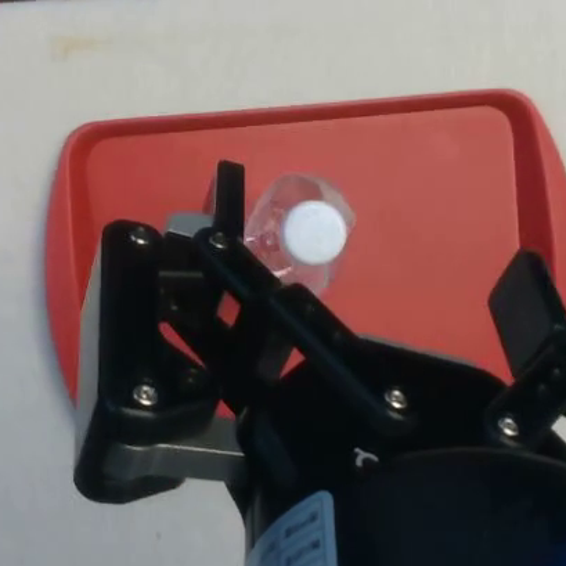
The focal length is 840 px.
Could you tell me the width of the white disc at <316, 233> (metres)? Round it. approx. 0.03 metres
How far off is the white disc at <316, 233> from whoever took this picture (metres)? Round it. approx. 0.42 metres
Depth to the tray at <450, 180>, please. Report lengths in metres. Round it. approx. 0.64 metres
